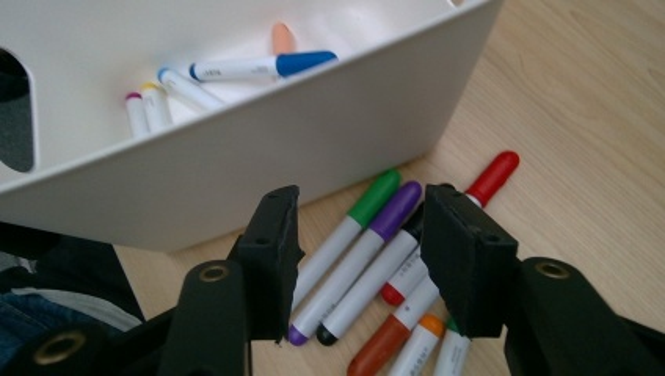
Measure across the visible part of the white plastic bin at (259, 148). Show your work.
True size ≈ 24.4 cm
Edges: (33, 125), (446, 125)
Size in the image = 446 − 33 = 413 px
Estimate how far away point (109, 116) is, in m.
0.27
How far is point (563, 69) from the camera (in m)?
0.27
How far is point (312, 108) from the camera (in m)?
0.13
